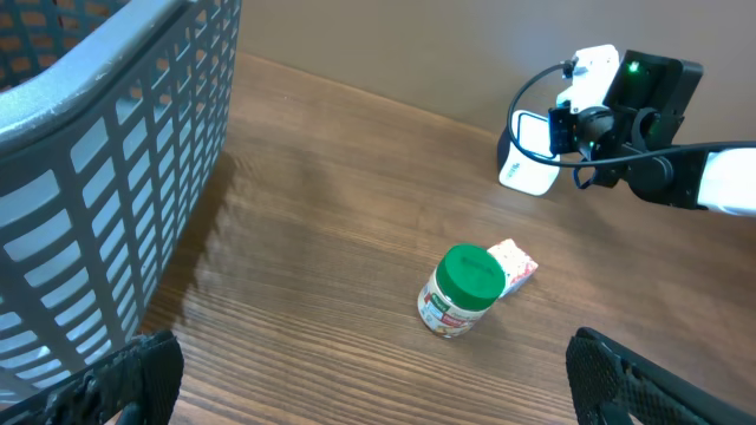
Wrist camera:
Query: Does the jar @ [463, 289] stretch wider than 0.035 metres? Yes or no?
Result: yes
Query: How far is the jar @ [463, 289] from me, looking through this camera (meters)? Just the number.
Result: 0.360
